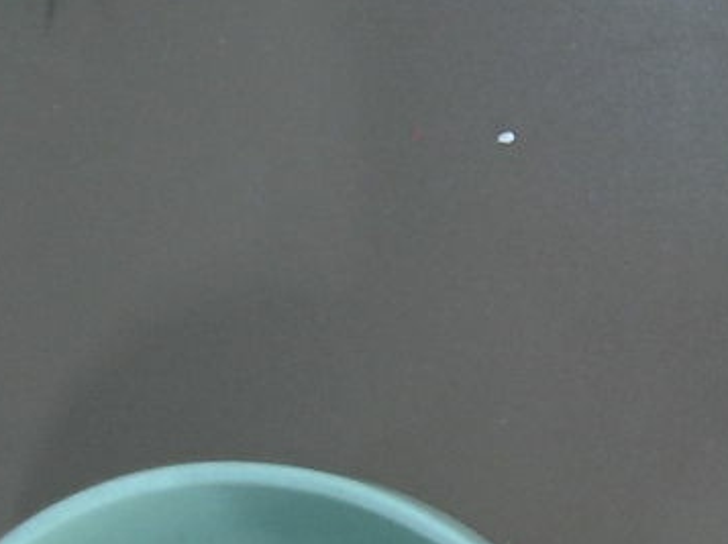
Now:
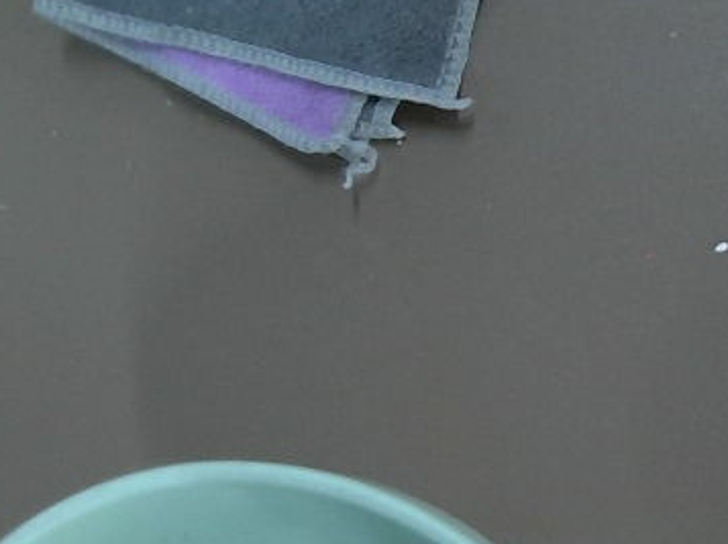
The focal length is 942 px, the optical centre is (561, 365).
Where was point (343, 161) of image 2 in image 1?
out of view
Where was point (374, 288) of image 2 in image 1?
[57, 123]
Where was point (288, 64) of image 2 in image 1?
out of view
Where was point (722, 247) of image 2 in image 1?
[507, 138]
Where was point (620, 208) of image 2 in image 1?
[389, 69]
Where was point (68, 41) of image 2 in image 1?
out of view
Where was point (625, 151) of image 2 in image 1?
out of view
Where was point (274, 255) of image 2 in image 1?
out of view
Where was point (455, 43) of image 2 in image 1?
out of view
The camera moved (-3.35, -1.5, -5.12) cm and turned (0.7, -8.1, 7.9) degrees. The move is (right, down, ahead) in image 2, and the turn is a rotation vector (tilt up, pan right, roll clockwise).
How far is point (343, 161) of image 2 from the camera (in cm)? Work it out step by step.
Same point in image 1: out of view, so can't triangulate
Estimated depth ≈ 27.8 cm
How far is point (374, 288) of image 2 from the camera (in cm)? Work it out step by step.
Same point in image 1: (57, 123)
Lens distortion: small
Corrected for the turn = (57, 123) rotated by (-0.7, 8.1, -7.9) degrees = (193, 208)
Parallax in x = 193 − 374 = -181 px
Pixels from centre = 193 − 561 = -368 px
Depth = (focal length × move right − pixels from centre × move ahead) ÷ parallax = (942 × (-3.35) − (-368) × (-5.12)) ÷ (-181) = (-3155.7 − 1884.16) ÷ (-181) = -5039.86 ÷ (-181) = 27.8 cm
